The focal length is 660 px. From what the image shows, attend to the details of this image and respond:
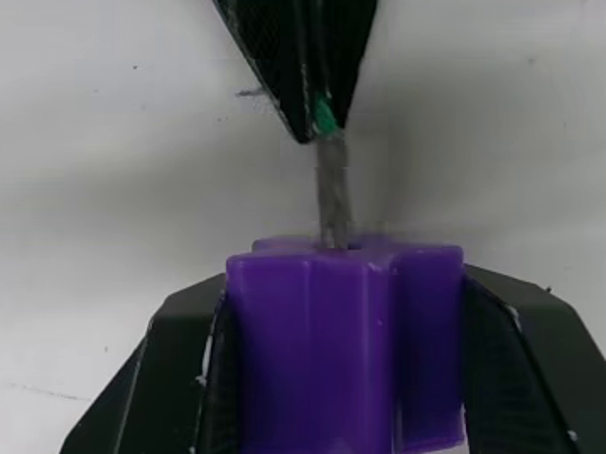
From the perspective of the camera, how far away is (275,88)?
98 millimetres

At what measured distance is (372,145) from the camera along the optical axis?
0.107 metres

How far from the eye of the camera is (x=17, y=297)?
0.105m

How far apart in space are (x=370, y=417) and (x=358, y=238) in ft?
0.101

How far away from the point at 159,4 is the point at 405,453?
76 mm

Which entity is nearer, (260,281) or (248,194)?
(260,281)

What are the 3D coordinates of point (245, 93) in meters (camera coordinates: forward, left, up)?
(0.105, 0.009, 0.021)

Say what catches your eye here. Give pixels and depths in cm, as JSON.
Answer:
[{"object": "purple block", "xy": [341, 356], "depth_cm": 8.0}]

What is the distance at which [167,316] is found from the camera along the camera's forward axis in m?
0.078

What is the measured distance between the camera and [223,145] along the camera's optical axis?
10.6 cm

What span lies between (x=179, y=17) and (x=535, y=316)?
0.228 ft

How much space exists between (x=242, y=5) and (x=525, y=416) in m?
0.064

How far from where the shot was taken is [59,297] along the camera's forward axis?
0.345 ft

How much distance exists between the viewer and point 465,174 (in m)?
0.108

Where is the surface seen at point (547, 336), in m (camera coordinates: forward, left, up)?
(0.072, -0.027, -0.012)

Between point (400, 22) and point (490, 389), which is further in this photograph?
point (400, 22)

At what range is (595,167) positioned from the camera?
11.1 cm
